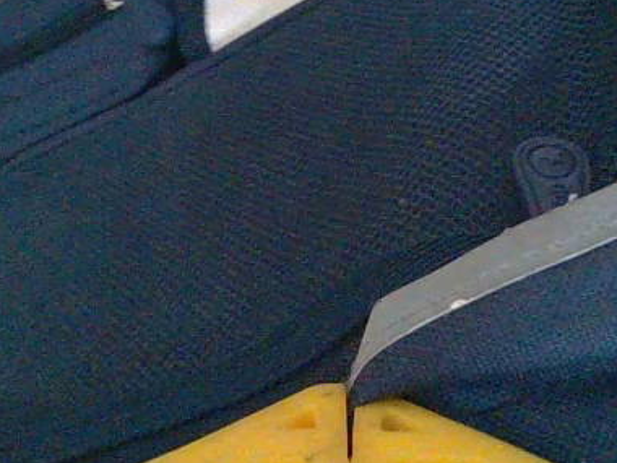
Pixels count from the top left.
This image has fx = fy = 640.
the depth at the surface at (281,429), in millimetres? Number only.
79
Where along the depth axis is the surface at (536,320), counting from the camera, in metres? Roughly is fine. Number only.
0.09
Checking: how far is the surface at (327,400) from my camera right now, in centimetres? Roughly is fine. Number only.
9
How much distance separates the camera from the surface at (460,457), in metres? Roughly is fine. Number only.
0.07
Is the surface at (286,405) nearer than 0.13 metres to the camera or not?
Yes.
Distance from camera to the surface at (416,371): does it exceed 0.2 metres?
No.
